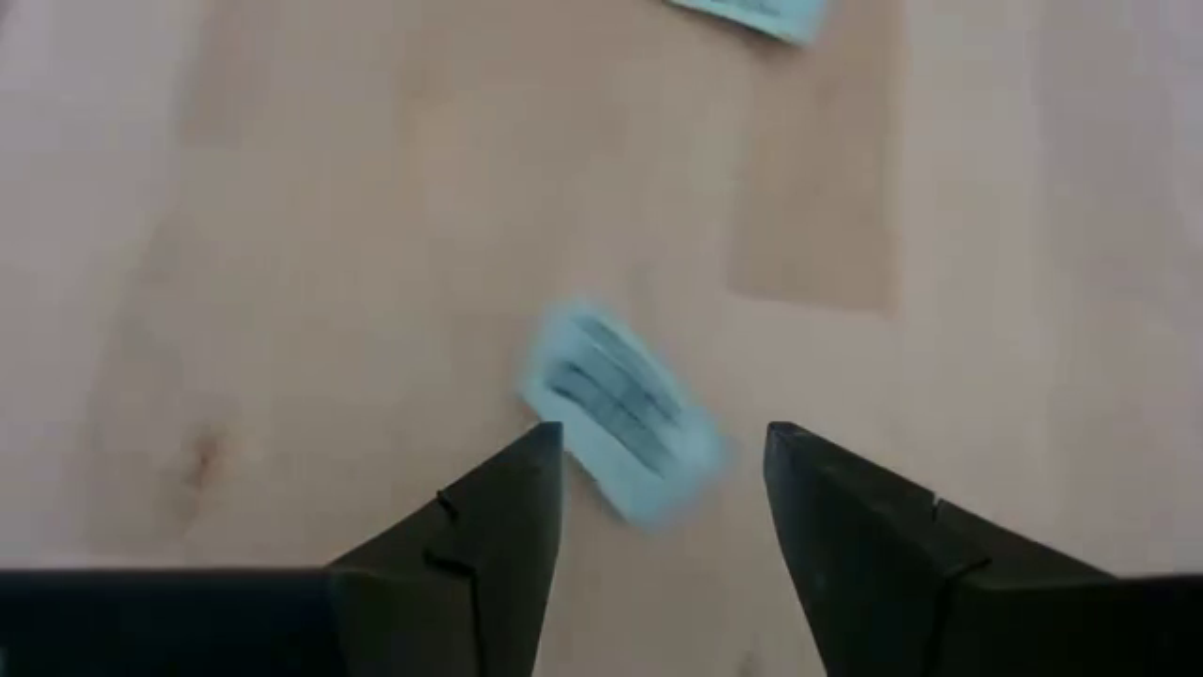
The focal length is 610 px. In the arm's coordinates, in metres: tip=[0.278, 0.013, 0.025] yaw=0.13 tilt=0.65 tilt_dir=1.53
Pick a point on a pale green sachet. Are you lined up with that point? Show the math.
Pale green sachet: pixel (621, 399)
Where the gripper would land, going straight down: (631, 462)
Offset right in the image: about -0.003 m
Offset up in the image: about 0.015 m
Image right, in the arm's axes = (cos(yaw), sin(yaw)) = (cos(0.13), sin(0.13)) = (0.992, 0.130)
Image up, in the arm's axes = (-sin(yaw), cos(yaw)) = (-0.130, 0.992)
Move = offset right * image right + offset up * image up = -0.003 * (0.992, 0.130) + 0.015 * (-0.130, 0.992) = (-0.005, 0.014) m
Target = tip + move = (0.278, 0.013) + (-0.005, 0.014) = (0.273, 0.027) m
Length of the move = sqrt((-0.005)^2 + 0.014^2) = 0.015 m
Lined up (within 0.02 m)? 0.015 < 0.02, so yes
